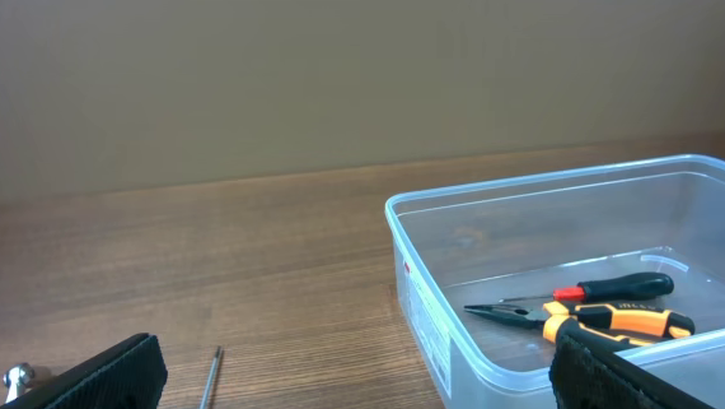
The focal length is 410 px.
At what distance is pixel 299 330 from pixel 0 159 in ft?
1.656

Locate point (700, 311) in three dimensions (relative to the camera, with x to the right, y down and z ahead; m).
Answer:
(0.280, 0.089, 0.339)

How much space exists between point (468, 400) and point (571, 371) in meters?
0.154

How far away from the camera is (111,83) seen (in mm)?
524

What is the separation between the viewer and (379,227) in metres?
0.473

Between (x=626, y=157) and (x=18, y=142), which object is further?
(x=626, y=157)

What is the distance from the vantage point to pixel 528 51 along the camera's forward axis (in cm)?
59.9

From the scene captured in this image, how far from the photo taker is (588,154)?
64.5cm

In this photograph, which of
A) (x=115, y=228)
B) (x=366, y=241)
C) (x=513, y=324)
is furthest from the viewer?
(x=115, y=228)

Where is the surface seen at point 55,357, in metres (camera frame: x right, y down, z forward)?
(-0.243, 0.121, 0.321)

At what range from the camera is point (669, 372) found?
196 millimetres

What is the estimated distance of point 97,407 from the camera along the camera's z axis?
0.072m

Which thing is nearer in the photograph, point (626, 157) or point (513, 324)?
point (513, 324)

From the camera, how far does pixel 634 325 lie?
0.312 metres

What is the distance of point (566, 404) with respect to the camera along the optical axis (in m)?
0.089

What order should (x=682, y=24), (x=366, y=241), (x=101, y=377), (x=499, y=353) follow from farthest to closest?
(x=682, y=24) → (x=366, y=241) → (x=499, y=353) → (x=101, y=377)

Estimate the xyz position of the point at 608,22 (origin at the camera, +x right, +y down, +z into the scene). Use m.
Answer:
(0.359, -0.265, 0.599)

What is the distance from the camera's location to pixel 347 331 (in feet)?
1.095

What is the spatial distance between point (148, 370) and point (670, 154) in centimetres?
76.5

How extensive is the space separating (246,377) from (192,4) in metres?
0.437

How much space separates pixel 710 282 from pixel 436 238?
25.4cm

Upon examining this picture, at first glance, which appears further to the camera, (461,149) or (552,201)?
(461,149)

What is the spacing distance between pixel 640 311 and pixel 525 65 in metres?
0.411
